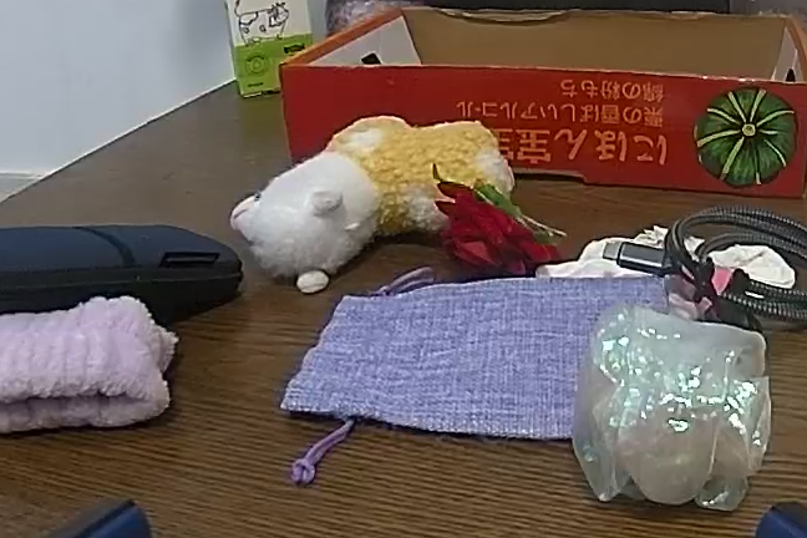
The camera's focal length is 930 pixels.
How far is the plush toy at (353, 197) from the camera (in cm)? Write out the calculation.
True size ≈ 12.9 cm
Opposite edges: (253, 248), (489, 129)
Size in pixels = √((489 - 253)² + (248 - 129)²) = 264 px
Depth = focal length · true size / size in pixels = 930 · 12.9 / 264 = 45.4 cm
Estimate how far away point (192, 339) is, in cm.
39.8
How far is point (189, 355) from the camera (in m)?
0.38
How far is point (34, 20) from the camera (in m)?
1.05
